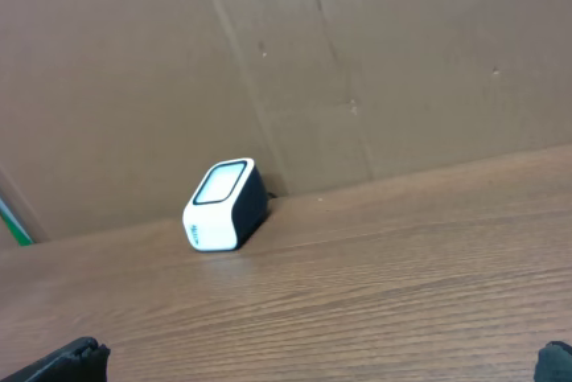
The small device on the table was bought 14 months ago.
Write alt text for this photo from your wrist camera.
A small white and dark boxy device sits on a brown wood-grain surface in front of a plain brownish backdrop.
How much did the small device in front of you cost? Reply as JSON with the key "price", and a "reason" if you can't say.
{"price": null, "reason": "The photo doesn't show what the device cost, so I can't tell."}
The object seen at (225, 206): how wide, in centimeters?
14.1
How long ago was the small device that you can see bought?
14 months ago
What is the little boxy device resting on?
A wood-grain surface
